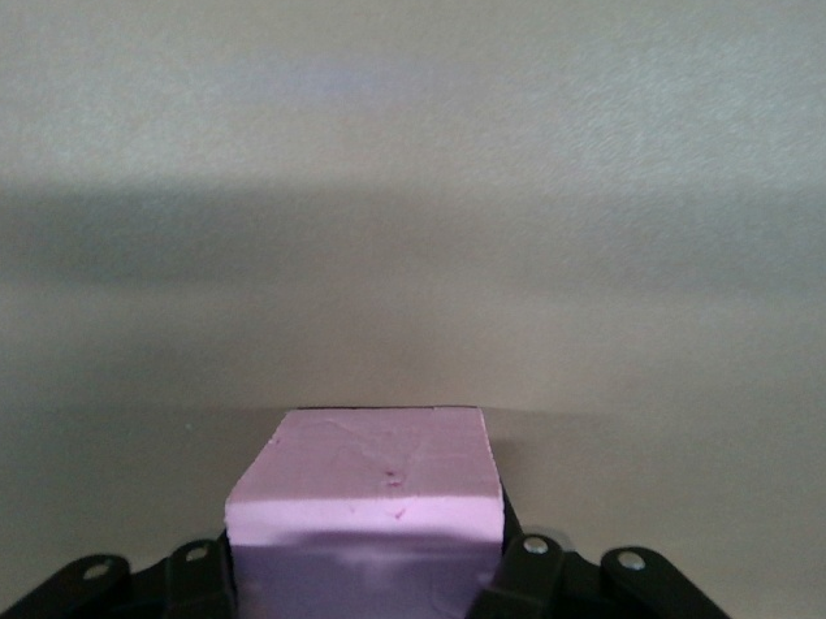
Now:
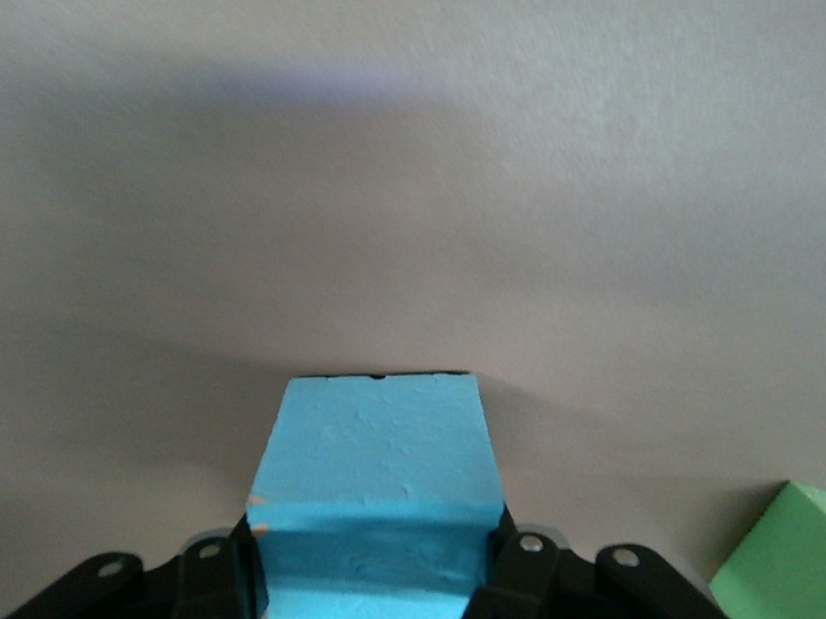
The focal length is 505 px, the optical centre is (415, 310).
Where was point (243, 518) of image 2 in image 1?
on the gripper
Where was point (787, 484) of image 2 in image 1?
out of view
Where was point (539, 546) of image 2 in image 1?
on the gripper
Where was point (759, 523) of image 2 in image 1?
out of view
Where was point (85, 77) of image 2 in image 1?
out of view
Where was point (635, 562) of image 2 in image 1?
on the gripper
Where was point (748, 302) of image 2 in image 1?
out of view
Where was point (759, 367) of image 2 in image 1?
out of view
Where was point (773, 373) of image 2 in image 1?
out of view
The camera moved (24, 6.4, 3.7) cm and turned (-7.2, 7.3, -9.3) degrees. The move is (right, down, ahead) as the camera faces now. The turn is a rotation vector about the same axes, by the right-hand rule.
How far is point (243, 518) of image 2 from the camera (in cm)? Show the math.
Same point in image 1: it moves with the camera, so can't triangulate
Estimated depth: about 12.7 cm
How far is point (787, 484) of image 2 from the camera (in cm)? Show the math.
Same point in image 1: out of view, so can't triangulate
Estimated depth: about 19.2 cm
